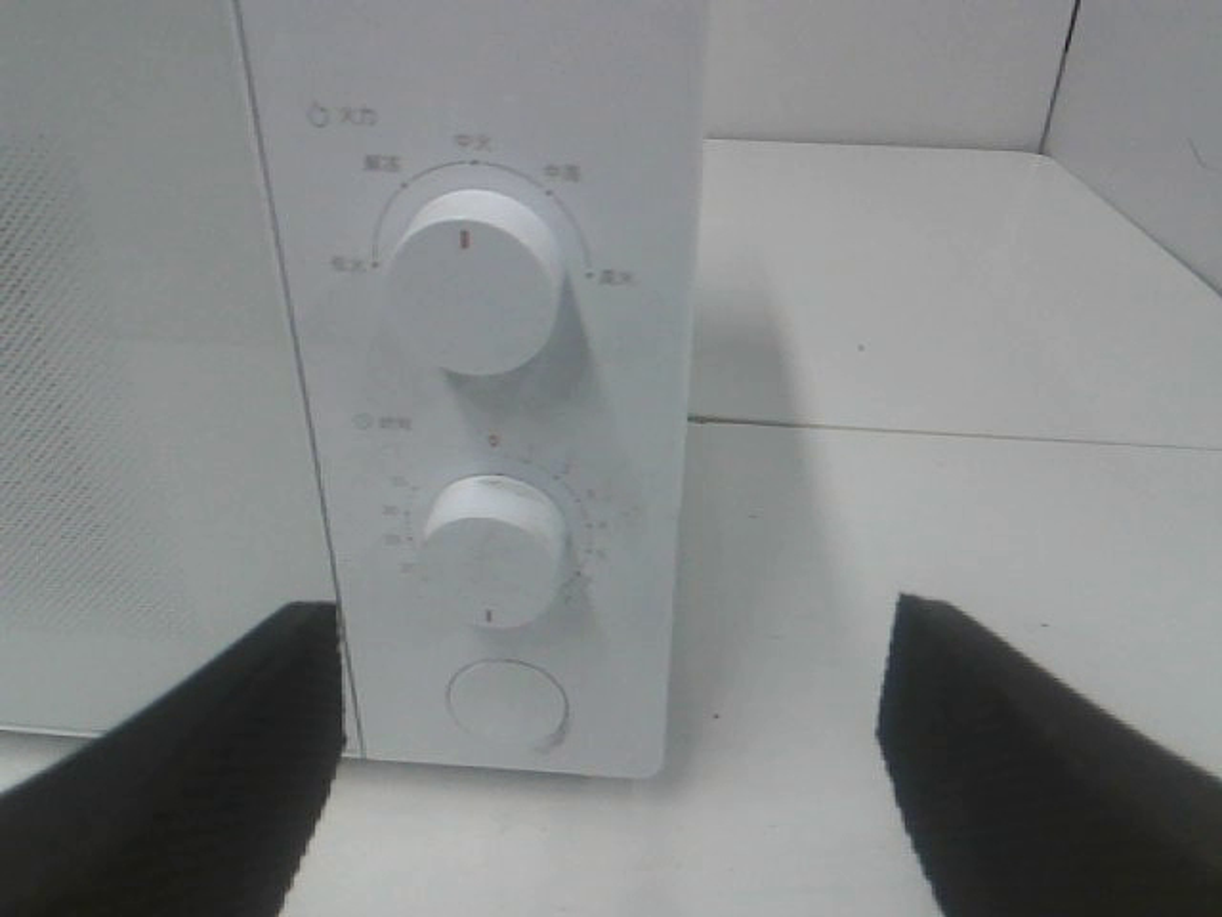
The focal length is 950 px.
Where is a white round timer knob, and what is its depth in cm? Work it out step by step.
Position in the image: (478, 272)
Endpoints: (453, 371), (498, 193)
Size in the image = sqrt((498 - 453)^2 + (371 - 193)^2) = 184 px
Actual size: about 4.0 cm
Distance from the camera = focal length * actual size / size in the image = 950 * 4.0 / 184 = 20.7 cm
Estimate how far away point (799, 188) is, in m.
0.90
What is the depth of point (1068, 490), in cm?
48.0
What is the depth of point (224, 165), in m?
0.21
